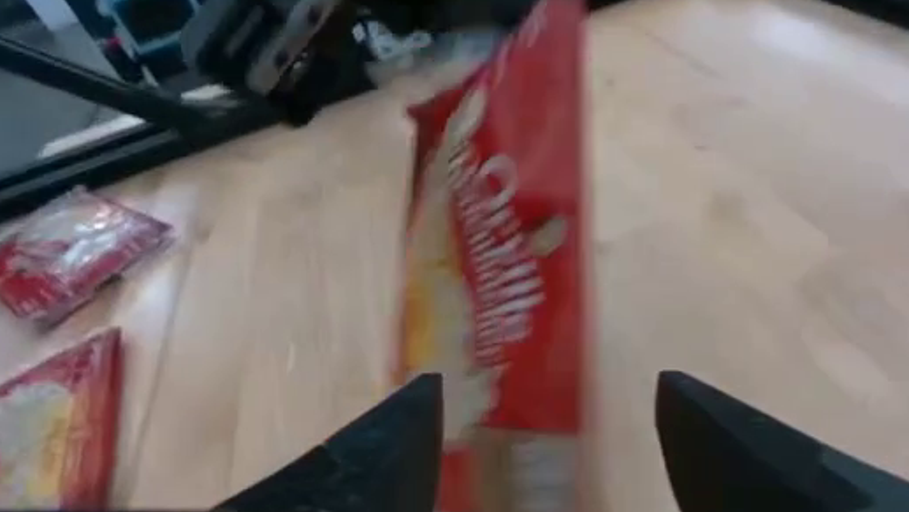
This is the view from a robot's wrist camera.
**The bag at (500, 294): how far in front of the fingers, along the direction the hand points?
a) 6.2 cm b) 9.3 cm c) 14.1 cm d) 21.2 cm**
a

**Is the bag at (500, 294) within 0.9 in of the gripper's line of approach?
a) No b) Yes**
b

